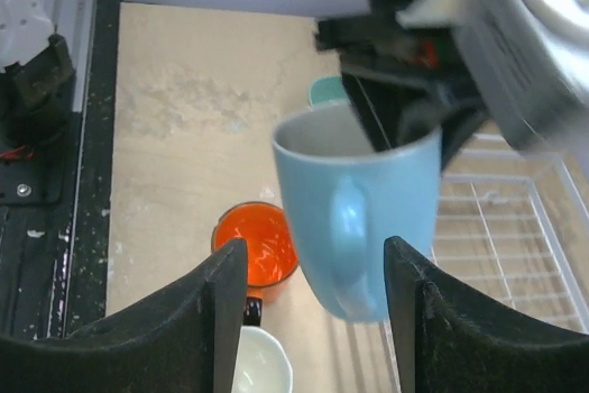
Would the camera flash's light be weaker by the time it reached the orange mug @ x=259, y=222 than at the light blue mug @ x=351, y=197?
Answer:
yes
Mirror the photo across its vertical centre line. From the orange mug @ x=259, y=222, which way is the light blue mug @ x=351, y=197 now, right or left?
Answer:
left
A robot reported the light blue mug @ x=351, y=197 as the more distant object compared with the orange mug @ x=259, y=222. Was that report accurate?
Answer:
no
Which of the light blue mug @ x=351, y=197 or the orange mug @ x=259, y=222 could be slid left, as the camera sees it, without getting any closer to the other?
Answer:
the orange mug
